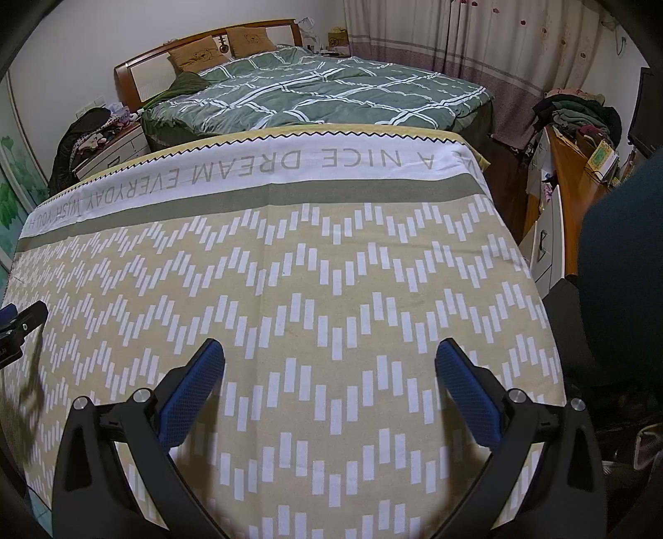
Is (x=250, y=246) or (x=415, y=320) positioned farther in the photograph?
(x=250, y=246)

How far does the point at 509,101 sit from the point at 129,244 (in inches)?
111.71

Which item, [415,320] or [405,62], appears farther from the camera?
[405,62]

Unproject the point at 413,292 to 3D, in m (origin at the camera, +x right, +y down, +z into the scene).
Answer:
(0.046, 0.011, 0.132)

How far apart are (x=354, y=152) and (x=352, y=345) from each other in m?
0.148

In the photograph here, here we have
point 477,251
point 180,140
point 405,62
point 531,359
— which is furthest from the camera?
point 405,62

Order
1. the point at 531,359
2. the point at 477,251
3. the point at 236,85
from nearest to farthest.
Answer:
the point at 531,359 < the point at 477,251 < the point at 236,85

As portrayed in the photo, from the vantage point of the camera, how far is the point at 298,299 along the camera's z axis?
13.1 cm

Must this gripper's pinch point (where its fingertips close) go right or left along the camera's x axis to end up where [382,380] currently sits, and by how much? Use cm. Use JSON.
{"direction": "right", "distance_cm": 2.3}

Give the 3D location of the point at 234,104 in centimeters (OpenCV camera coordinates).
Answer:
(-37.7, -66.1, 80.5)

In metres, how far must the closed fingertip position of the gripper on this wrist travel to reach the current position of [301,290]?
0.031

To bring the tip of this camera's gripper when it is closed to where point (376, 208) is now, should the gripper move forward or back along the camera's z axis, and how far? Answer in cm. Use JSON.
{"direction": "forward", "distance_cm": 3.6}

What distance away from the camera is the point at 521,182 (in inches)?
60.50

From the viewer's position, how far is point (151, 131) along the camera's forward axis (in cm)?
115.6

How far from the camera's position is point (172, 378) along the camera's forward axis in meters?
0.072

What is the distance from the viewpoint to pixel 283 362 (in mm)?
112

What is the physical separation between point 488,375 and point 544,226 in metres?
0.880

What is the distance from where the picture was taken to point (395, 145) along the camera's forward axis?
191 mm

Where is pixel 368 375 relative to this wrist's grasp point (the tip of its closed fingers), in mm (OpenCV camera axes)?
(17, 11, -21)

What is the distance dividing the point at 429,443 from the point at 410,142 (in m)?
0.218

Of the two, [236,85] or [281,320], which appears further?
[236,85]

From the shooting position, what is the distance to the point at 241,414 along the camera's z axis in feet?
0.315

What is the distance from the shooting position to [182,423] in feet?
0.203

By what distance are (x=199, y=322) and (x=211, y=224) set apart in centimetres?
7.6

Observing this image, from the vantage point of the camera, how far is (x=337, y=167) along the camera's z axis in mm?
182

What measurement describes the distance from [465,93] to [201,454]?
5.415 feet

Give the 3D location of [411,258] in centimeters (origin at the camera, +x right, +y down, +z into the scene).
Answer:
(4.8, -0.7, 14.4)
